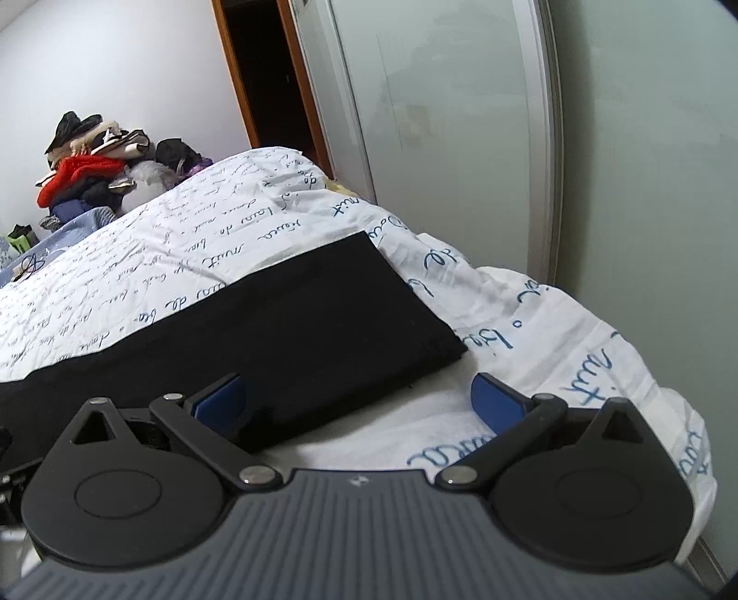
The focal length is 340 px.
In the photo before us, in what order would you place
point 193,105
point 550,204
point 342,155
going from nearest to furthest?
point 550,204, point 342,155, point 193,105

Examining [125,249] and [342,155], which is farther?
[342,155]

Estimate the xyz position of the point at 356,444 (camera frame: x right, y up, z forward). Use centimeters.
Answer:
(-0.2, -6.3, 13.6)

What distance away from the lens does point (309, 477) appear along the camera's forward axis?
5.7 cm

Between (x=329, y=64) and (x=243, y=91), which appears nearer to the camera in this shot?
(x=329, y=64)

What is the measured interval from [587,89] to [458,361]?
0.37 meters

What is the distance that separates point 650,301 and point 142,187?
8.429ft

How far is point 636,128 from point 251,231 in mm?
426

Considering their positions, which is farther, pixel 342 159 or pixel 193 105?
pixel 193 105

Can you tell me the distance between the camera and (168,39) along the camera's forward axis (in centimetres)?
183.5

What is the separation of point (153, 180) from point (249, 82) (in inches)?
51.59

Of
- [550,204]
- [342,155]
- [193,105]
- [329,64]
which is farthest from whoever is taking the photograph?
[193,105]

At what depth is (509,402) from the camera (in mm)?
99

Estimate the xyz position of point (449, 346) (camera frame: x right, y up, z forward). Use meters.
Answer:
(0.042, -0.025, 0.163)

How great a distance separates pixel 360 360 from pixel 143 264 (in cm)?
33.3

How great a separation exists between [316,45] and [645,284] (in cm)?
139.5

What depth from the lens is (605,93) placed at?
10.42 inches

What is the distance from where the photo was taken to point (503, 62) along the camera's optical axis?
358 millimetres

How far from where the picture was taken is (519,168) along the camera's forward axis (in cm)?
44.0

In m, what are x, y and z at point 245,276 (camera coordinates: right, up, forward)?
(-0.087, 0.014, 0.250)

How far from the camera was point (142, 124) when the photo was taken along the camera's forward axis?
6.931ft

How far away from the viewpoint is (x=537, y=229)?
0.42m

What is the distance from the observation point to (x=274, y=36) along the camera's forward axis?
3221 mm
